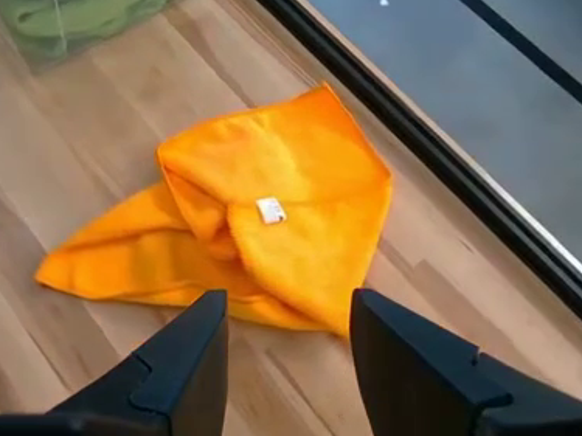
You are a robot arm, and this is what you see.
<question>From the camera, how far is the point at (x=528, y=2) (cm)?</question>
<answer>195.4 cm</answer>
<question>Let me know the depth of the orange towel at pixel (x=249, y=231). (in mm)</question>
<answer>375 mm</answer>
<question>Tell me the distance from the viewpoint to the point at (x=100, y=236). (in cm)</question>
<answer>39.1 cm</answer>
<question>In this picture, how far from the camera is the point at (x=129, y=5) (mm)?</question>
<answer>470 mm</answer>
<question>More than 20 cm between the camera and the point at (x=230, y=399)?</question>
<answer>Yep</answer>
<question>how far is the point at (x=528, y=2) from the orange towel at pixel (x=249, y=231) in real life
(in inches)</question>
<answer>78.6 in</answer>
